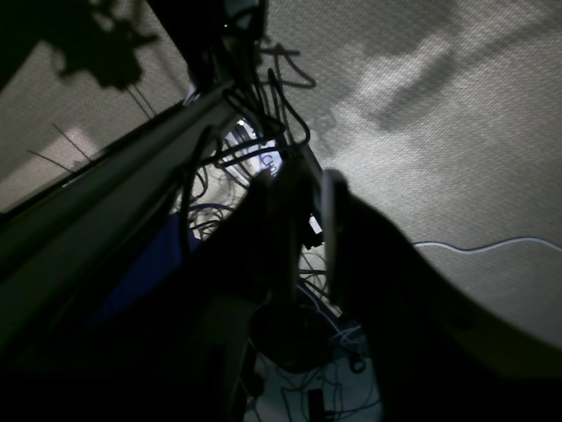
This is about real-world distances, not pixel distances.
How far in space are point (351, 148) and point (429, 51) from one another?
0.734ft

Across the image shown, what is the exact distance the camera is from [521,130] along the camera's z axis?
603 mm

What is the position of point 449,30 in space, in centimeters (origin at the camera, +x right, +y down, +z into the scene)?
(29.7, -31.8, 54.2)

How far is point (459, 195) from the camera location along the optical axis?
68.6cm

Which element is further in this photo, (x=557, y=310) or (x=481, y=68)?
(x=557, y=310)

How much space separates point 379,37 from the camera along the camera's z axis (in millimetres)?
565

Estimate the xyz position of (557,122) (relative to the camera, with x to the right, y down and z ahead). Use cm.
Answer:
(53.9, -17.3, 58.5)

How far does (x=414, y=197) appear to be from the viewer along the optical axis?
27.58 inches

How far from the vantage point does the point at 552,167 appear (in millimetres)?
629

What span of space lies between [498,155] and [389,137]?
0.230 meters

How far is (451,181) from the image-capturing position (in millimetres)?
674

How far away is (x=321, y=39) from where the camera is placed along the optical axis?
57.9cm

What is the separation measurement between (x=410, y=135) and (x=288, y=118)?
251 mm

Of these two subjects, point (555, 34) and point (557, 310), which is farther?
point (557, 310)

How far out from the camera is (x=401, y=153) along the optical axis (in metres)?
0.659

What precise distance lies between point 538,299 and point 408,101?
2.097 feet

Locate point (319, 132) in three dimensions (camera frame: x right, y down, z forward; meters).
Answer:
(0.080, -0.162, 0.659)

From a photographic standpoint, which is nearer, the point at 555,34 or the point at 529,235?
the point at 555,34

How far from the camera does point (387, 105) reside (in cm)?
61.9

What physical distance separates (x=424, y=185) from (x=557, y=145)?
266 mm

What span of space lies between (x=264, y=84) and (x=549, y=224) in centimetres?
71.2
